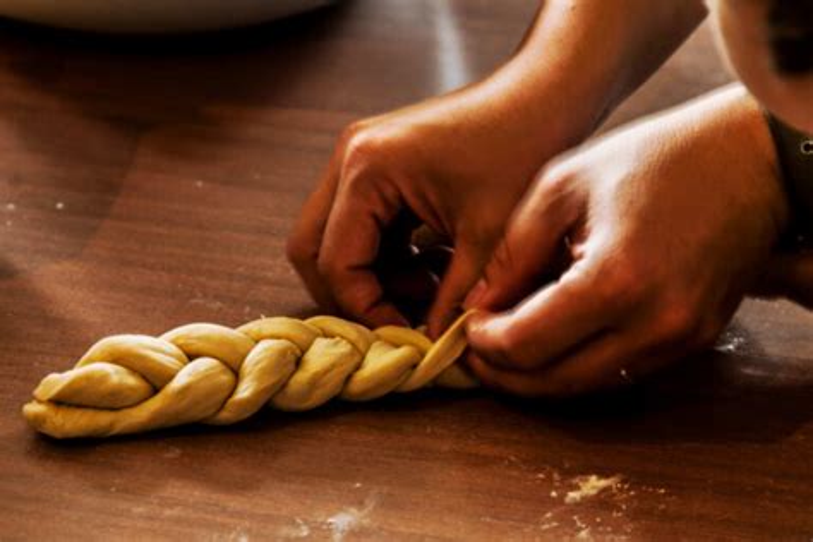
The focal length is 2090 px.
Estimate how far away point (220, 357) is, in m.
0.940
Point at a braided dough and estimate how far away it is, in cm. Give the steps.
Position in the image: (239, 373)
Endpoints: (23, 407), (465, 345)
Span in the image = sqrt((465 - 23)^2 + (407 - 345)^2) = 446 px
Real span ≈ 20.0 cm
Distance from the camera = focal length * real span / span in the image = 2090 * 20.0 / 446 = 93.7 cm
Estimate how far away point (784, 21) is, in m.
0.654
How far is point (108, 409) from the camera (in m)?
0.927
